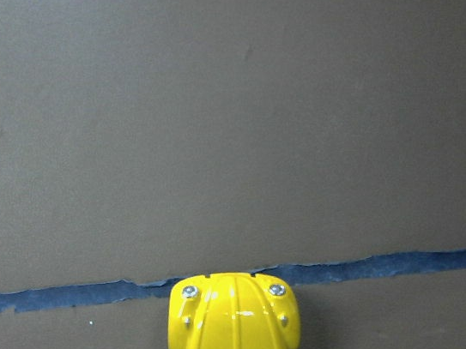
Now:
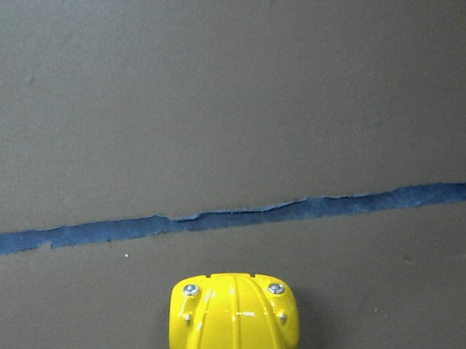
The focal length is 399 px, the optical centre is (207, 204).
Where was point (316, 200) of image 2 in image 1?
[287, 267]
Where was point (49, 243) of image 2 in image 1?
[13, 307]
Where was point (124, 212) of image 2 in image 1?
[90, 276]
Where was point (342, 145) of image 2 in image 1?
[316, 209]
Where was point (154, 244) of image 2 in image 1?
[120, 311]
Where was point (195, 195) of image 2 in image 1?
[163, 259]
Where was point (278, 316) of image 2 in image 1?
moved
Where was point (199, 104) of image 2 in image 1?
[170, 163]
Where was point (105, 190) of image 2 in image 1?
[72, 253]
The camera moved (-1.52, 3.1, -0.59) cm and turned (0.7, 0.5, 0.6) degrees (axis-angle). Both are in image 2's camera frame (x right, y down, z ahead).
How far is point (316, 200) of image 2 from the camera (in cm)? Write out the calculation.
Same point in image 1: (287, 267)
Lens distortion: small
With the camera's turn undone = (287, 267) rotated by (-0.7, -0.5, -0.6) degrees = (284, 271)
Shift in y = 271 − 200 = 71 px
Pixels from centre = 271 − 204 = 67 px
Depth = (focal length × move down − pixels from centre × move ahead) ÷ shift = (399 × 3.1 − 67 × (-0.59)) ÷ 71 = (1236.9 − (-39.53)) ÷ 71 = 1276.43 ÷ 71 = 18.0 cm
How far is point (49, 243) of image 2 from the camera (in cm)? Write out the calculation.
Same point in image 1: (13, 307)
Lens distortion: small
With the camera's turn undone = (13, 307) rotated by (-0.7, -0.5, -0.6) degrees = (9, 315)
Shift in y = 315 − 243 = 72 px
Pixels from centre = 315 − 204 = 111 px
Depth = (focal length × move down − pixels from centre × move ahead) ÷ shift = (399 × 3.1 − 111 × (-0.59)) ÷ 72 = (1236.9 − (-65.49)) ÷ 72 = 1302.39 ÷ 72 = 18.1 cm
